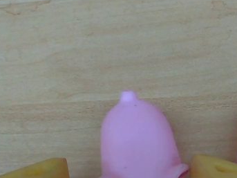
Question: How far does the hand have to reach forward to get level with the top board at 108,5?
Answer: 9.5cm ahead.

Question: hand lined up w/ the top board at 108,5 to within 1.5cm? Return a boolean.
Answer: false

